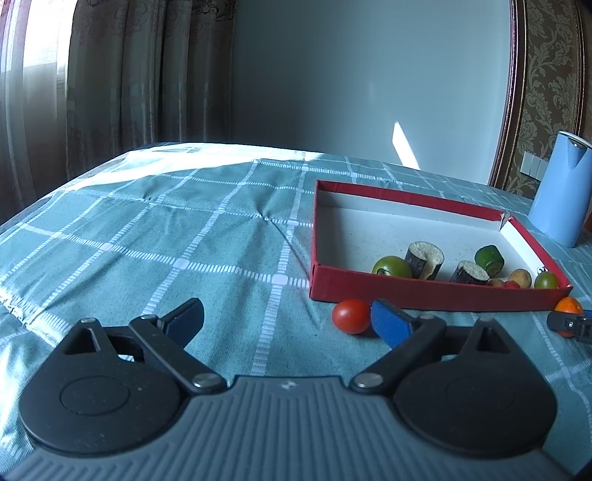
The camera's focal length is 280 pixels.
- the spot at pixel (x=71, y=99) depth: 0.505m
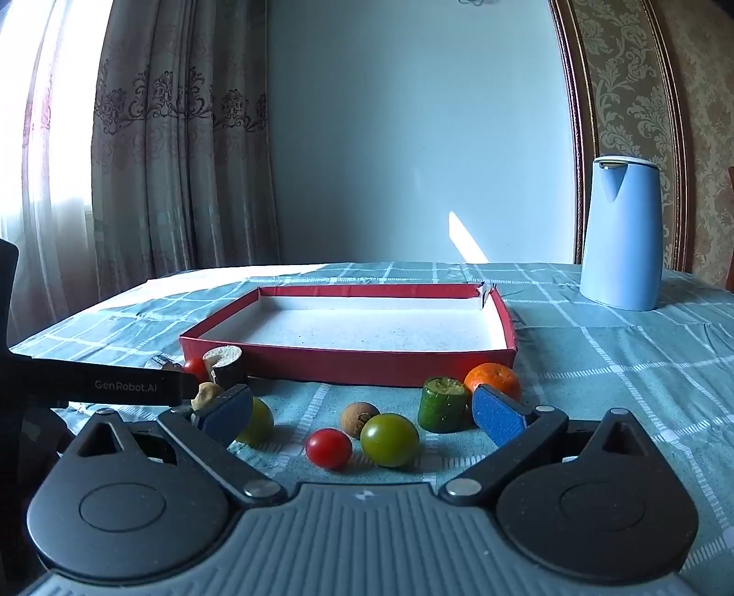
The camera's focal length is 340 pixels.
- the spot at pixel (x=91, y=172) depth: 0.691m
